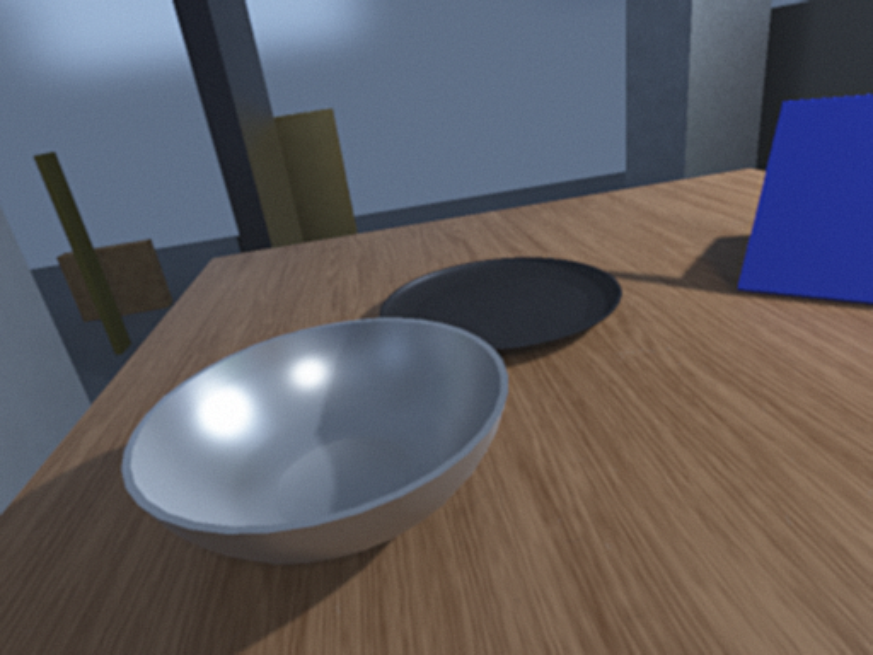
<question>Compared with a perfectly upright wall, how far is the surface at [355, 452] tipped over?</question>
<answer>90 degrees</answer>
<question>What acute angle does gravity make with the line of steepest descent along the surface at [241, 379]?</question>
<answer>25 degrees</answer>
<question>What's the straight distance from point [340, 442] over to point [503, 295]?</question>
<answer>0.195 m</answer>
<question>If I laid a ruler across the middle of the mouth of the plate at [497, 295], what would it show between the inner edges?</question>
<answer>0.167 m</answer>
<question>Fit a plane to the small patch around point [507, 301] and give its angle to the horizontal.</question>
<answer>0 degrees</answer>
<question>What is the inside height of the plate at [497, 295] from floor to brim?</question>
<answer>0.009 m</answer>
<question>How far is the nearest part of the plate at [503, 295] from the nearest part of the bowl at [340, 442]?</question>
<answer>0.046 m</answer>
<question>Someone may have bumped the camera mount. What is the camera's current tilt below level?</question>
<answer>24 degrees</answer>
